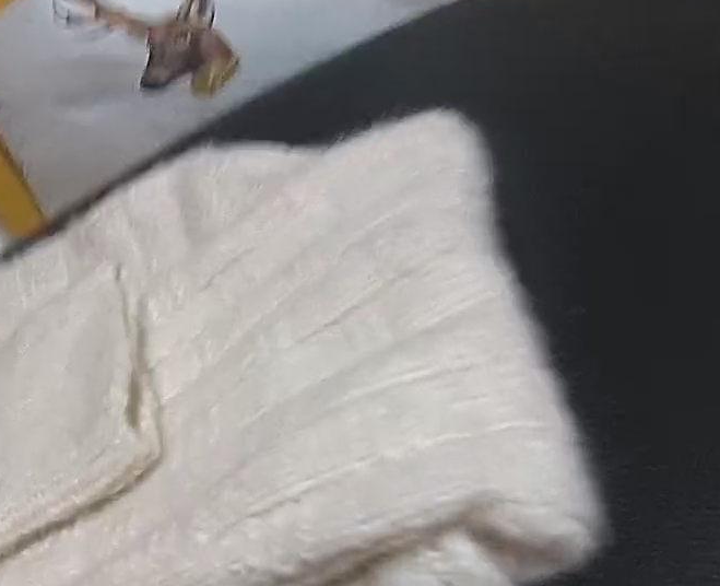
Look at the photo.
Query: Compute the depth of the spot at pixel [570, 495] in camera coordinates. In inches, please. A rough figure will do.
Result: 4 inches
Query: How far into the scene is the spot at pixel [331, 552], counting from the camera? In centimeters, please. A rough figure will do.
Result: 11 centimeters
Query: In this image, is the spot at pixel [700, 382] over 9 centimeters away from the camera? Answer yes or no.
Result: yes
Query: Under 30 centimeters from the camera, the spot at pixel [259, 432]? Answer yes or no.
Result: yes
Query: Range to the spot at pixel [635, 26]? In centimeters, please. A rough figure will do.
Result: 24 centimeters
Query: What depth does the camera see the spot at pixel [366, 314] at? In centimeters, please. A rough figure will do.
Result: 14 centimeters
